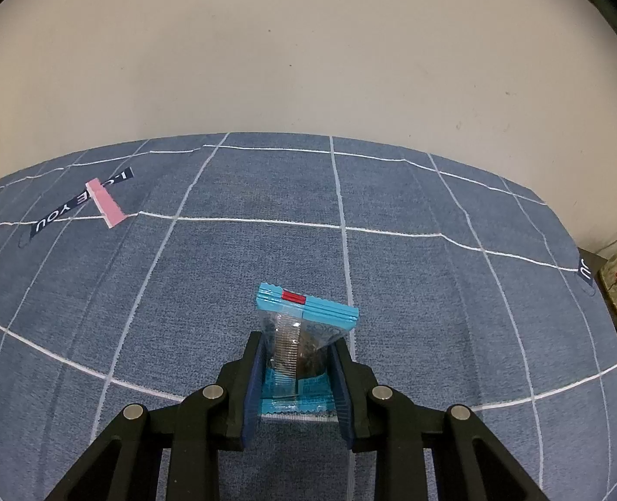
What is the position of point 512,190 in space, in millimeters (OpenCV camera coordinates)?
(287, -91, 288)

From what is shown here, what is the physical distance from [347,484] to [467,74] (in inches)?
15.44

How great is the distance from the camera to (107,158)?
10.61 inches

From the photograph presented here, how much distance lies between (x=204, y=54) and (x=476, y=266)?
354 mm

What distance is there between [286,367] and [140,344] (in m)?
0.082

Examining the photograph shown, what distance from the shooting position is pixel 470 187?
0.874ft

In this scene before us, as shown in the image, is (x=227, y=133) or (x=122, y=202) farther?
(x=227, y=133)

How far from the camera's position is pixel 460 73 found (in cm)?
23.1

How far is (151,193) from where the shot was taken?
0.682 feet

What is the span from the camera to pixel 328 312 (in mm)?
109

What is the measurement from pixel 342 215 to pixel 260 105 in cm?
19.0

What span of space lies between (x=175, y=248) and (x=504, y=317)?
23.1cm

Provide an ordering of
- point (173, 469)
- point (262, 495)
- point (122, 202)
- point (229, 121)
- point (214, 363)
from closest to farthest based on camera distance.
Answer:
point (173, 469), point (262, 495), point (214, 363), point (122, 202), point (229, 121)

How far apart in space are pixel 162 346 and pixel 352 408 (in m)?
0.101

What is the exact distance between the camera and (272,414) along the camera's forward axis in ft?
0.329

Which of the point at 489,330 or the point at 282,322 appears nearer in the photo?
the point at 282,322

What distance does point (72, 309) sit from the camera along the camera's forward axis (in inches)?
4.76

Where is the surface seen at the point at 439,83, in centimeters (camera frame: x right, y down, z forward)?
(15.8, -20.3, 24.6)

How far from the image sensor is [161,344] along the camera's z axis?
118 millimetres

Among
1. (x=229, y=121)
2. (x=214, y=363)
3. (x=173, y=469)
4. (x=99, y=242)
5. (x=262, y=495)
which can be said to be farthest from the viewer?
(x=229, y=121)

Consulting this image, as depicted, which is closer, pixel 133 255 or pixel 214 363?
pixel 214 363

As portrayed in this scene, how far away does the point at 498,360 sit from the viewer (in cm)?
12.3

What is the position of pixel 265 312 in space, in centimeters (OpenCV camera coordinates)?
(-1.8, 2.5, 10.7)
